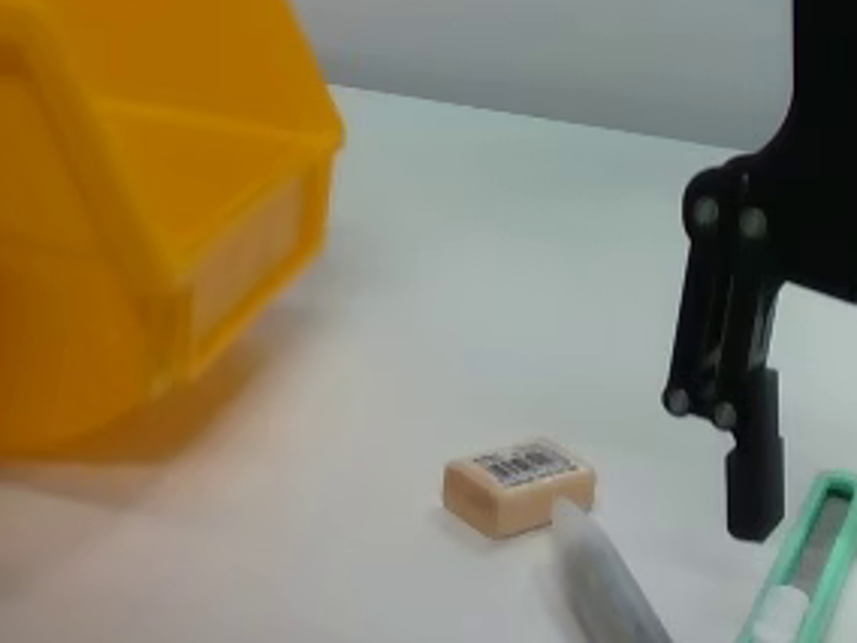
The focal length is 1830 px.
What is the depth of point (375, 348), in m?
0.56
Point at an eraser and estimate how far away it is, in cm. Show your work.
Location: (505, 490)
Opposite edges: (448, 507), (592, 471)
Apparent size = √((592 − 448)² + (507 − 471)²) = 148 px
Actual size ≈ 3.7 cm
Depth = focal length × actual size / apparent size = 1830 × 3.7 / 148 = 45.8 cm
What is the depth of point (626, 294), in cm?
61.8
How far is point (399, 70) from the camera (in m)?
0.88
